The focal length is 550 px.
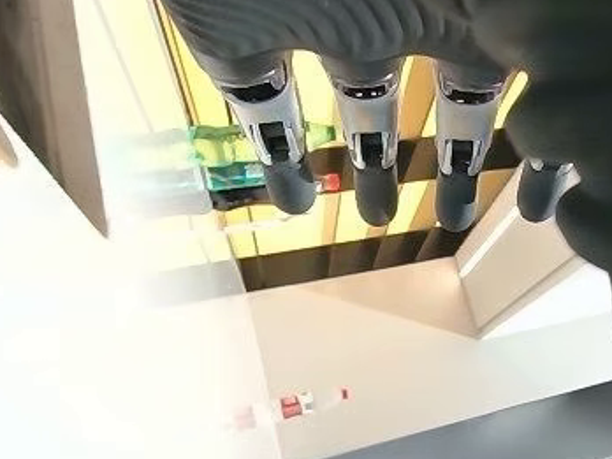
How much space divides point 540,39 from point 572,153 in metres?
0.012

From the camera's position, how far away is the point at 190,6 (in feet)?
0.303

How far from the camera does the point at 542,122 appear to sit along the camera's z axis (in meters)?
0.061

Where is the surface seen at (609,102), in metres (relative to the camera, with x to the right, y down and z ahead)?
(0.030, -0.013, 0.054)

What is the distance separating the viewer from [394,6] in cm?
8.6

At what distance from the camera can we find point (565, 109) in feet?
0.189

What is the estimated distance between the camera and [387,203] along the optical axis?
20.4 centimetres

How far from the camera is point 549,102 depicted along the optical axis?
0.194ft

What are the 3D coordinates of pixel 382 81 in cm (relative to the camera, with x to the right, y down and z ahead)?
(1.9, -3.6, 14.3)

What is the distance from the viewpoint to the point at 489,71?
12.6 centimetres

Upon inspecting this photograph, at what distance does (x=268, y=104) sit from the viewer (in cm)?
13.9

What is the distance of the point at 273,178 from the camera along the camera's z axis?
0.583 ft

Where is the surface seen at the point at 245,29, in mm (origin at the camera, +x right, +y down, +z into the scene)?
(-8, -30, 95)
